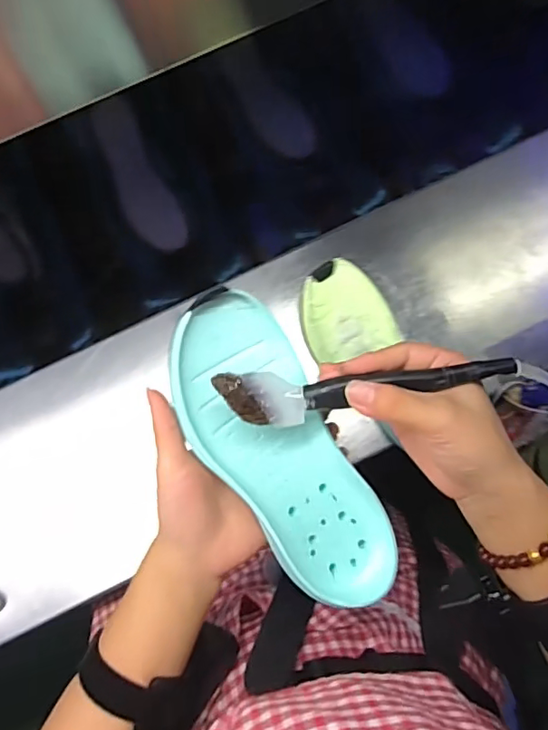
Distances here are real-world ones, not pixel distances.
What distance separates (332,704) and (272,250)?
517 mm

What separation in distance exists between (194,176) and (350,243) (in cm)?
21.5

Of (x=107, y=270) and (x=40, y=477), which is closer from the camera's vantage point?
(x=40, y=477)

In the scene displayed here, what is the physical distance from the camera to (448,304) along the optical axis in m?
0.577

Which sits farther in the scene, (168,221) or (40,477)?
(168,221)

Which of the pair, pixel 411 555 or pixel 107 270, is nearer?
pixel 411 555

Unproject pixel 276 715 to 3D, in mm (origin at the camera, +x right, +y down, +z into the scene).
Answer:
(1, 181, 277)

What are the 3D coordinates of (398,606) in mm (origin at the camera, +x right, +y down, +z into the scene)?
(103, 198, 438)

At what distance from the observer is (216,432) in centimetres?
33.6

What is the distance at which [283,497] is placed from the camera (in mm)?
341

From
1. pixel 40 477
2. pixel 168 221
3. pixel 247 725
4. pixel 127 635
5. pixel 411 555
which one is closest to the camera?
pixel 247 725

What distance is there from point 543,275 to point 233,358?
410 millimetres

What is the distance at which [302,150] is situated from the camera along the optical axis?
0.670 m

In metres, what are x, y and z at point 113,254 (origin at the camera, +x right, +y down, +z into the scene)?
(-0.195, -0.134, 0.644)

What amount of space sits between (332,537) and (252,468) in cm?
7.0

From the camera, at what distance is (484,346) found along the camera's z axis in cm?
56.0

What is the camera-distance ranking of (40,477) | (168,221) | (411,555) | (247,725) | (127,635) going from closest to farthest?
(247,725) → (127,635) → (411,555) → (40,477) → (168,221)

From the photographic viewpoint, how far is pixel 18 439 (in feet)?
1.879

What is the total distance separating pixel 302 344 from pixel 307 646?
0.969ft

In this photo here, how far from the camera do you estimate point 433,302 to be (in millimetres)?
579

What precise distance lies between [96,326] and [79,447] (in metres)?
0.144

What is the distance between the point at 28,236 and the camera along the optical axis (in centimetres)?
64.3

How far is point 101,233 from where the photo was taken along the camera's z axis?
0.642 meters
